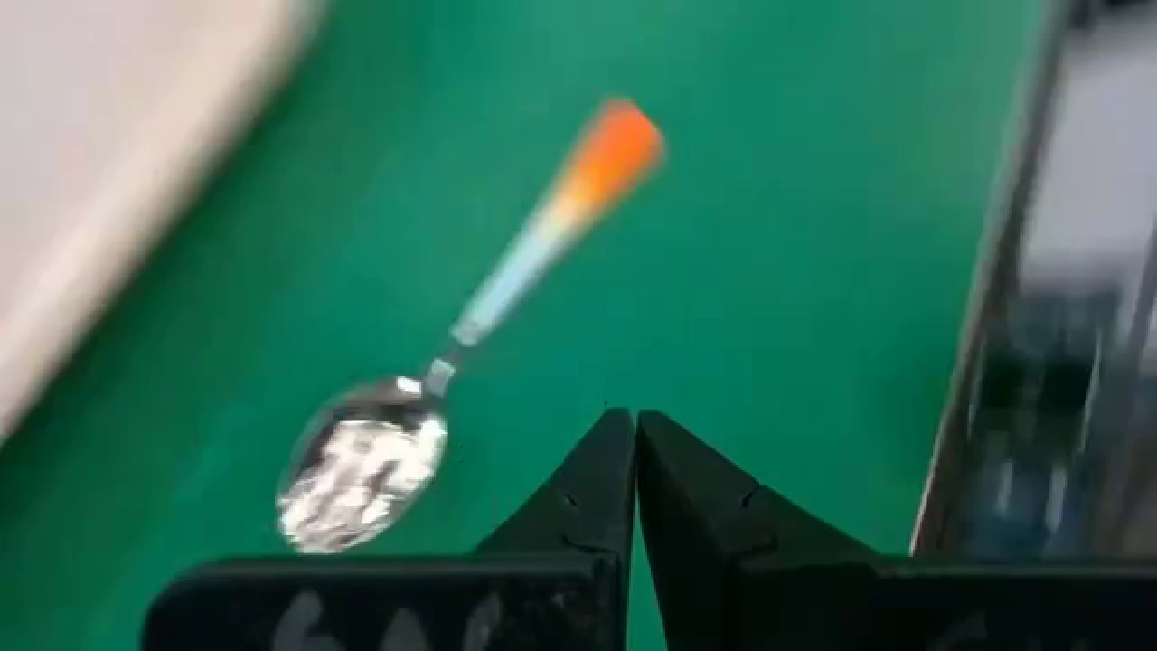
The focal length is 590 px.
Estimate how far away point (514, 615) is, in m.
0.04
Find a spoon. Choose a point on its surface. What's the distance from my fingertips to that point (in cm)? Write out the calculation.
Where the fingertips would meet: at (637, 435), depth ≈ 11.0 cm
Spoon: at (425, 398), depth ≈ 17.0 cm
Ahead = object depth - fingertip depth = 17.0 - 11.0 = 6.0 cm
Right of the fingertips ≈ -5.6 cm
Down from the fingertips ≈ 0.0 cm
Straight-line distance = sqrt(ahead^2 + right^2 + down^2) = sqrt(6.0^2 + (-5.6)^2 + 0.0^2) = 8.2 cm
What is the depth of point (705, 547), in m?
0.07
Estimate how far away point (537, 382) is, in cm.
18.8
